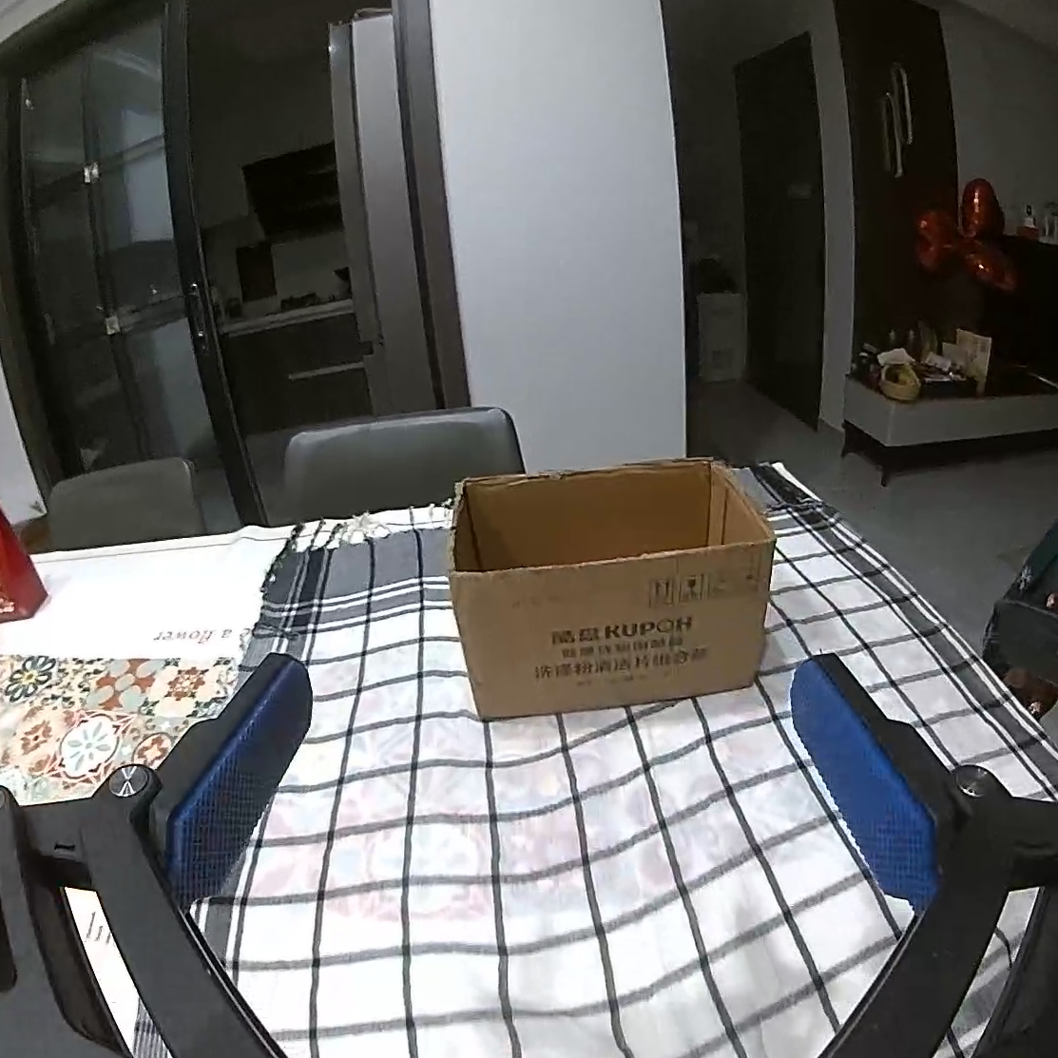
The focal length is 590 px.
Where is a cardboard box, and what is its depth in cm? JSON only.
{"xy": [613, 586], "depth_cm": 39.5}
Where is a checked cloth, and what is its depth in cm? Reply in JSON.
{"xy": [644, 891], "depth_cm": 30.5}
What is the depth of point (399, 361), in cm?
166.5
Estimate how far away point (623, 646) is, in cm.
42.1
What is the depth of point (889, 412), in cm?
212.3
